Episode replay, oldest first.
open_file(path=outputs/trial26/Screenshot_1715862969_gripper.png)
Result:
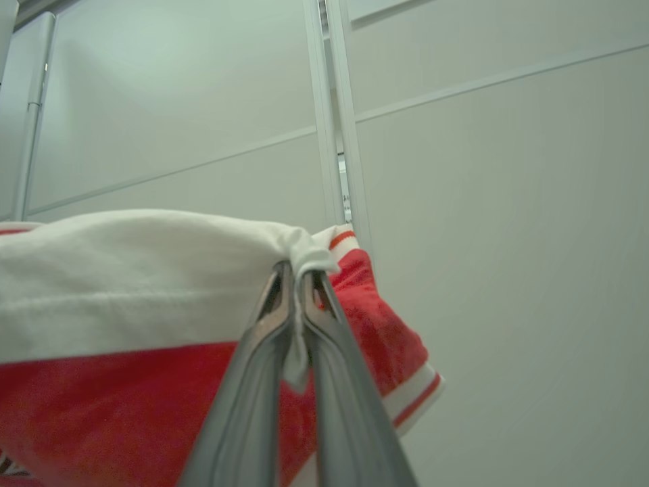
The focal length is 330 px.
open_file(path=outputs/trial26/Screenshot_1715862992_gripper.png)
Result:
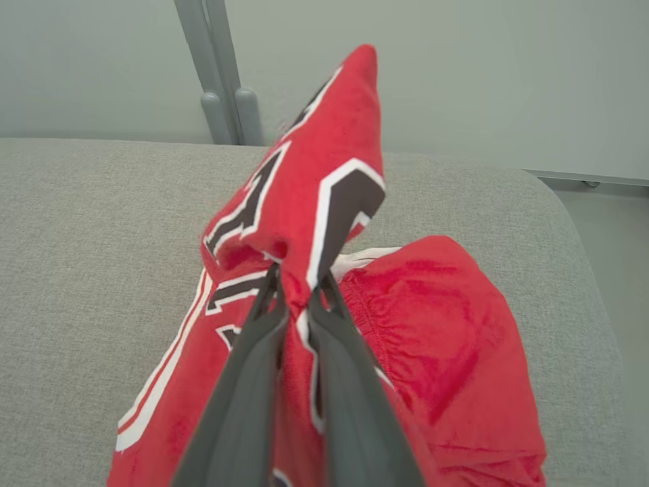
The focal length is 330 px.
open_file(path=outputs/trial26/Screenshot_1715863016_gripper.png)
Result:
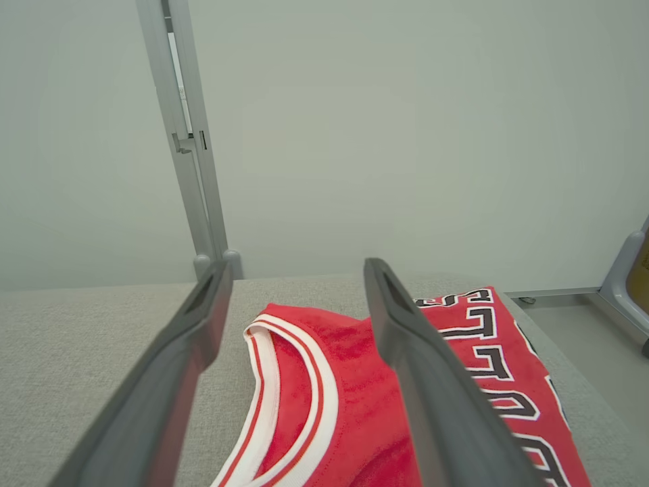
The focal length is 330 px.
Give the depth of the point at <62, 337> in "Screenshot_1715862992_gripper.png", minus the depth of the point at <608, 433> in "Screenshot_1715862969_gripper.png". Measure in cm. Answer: -23 cm
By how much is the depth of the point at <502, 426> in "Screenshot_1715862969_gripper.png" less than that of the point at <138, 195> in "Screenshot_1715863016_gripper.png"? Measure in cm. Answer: 8 cm
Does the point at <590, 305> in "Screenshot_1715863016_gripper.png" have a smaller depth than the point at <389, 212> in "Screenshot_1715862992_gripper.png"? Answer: no
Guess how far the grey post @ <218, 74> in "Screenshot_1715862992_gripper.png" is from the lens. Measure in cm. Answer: 52 cm
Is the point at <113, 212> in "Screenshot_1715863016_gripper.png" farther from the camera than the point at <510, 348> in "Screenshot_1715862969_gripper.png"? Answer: yes
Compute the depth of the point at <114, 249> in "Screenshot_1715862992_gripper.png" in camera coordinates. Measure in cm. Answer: 26 cm
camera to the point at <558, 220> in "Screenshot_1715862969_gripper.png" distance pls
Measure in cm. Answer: 49 cm
